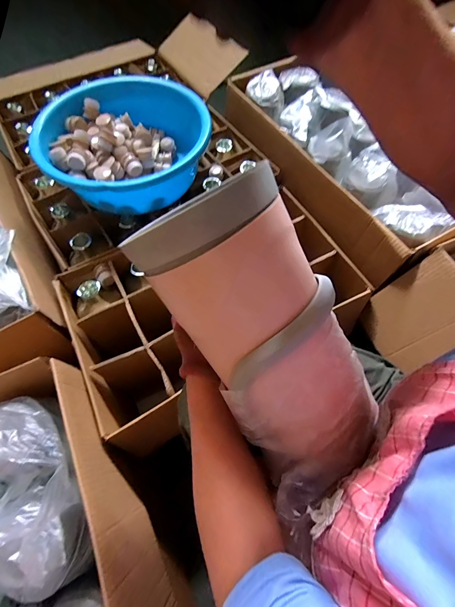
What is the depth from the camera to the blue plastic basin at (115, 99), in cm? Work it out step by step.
Opposite edges: (28, 141), (210, 141)
Physical span across the line of sight ≈ 44.6 cm
Span in pixels = 210 - 28 = 182 px
Focal length ≈ 290 px
Depth = focal length × physical span / span in pixels = 290 × 44.6 / 182 = 71.1 cm
